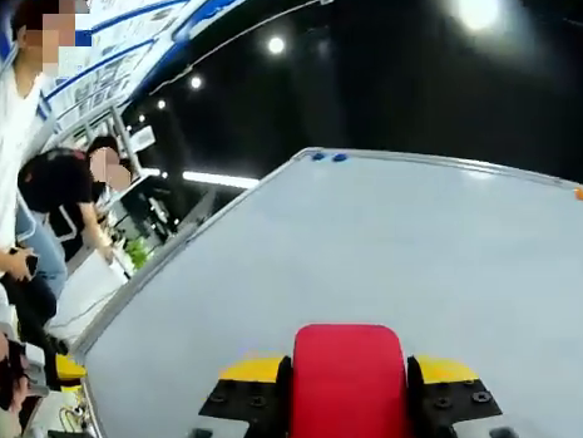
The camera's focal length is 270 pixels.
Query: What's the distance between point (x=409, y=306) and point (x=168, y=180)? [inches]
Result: Roughly 217.3 inches
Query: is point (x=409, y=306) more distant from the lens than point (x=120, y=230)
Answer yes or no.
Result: No
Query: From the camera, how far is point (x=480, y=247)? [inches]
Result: Roughly 8.7 inches
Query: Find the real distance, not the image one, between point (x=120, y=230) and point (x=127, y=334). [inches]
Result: Roughly 188.4 inches
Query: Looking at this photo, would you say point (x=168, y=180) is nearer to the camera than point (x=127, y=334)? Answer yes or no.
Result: No
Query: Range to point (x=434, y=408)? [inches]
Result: Roughly 2.2 inches
